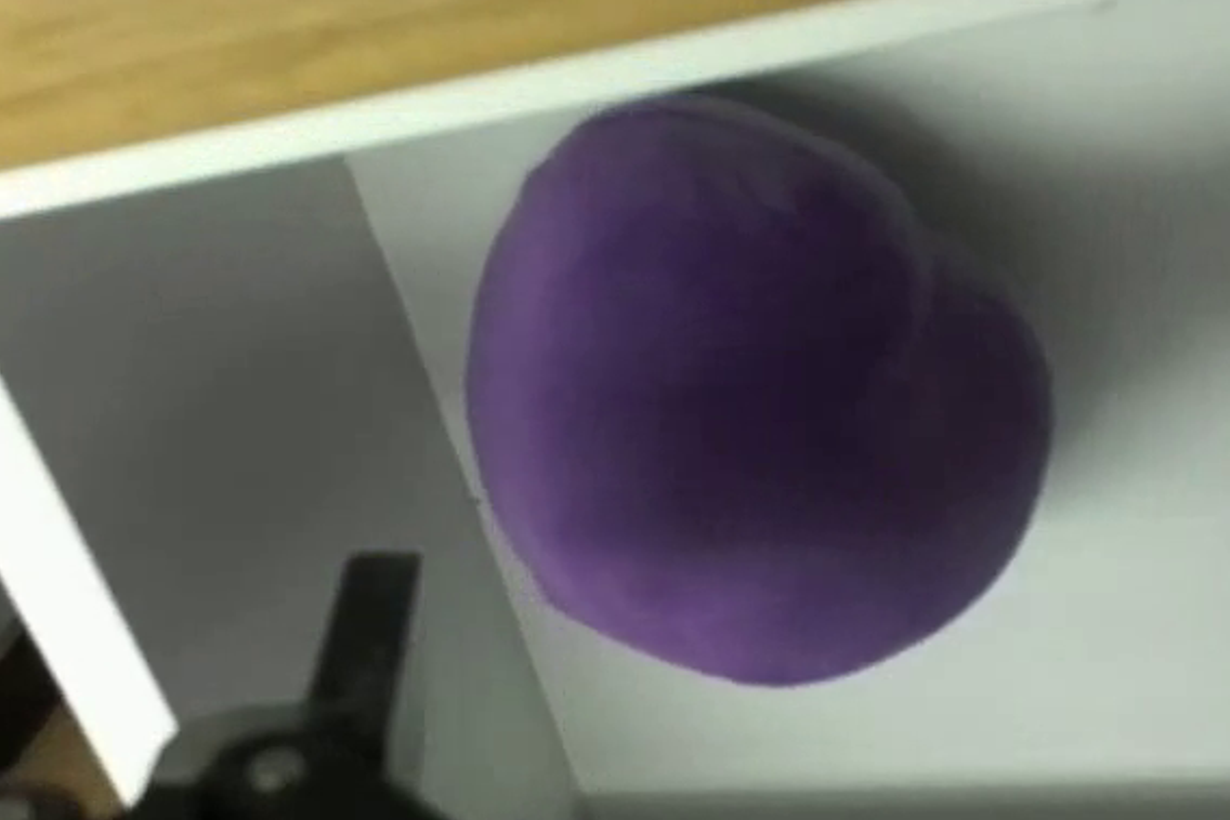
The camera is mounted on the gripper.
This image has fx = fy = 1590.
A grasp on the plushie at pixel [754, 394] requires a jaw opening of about 3.0 in.
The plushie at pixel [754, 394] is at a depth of 7.3 in.
